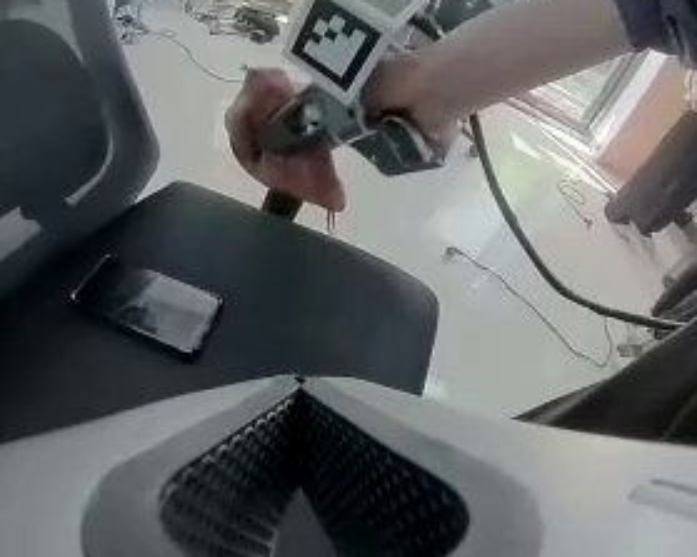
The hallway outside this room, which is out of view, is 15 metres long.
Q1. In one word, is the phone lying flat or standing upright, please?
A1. Flat

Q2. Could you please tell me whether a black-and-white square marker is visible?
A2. Yes, one is visible.

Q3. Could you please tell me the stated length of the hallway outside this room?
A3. 15 metres

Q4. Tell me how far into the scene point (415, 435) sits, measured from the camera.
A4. roughly 86 mm

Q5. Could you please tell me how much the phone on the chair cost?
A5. I'm sorry, but I can't tell the phone's price from a photo.

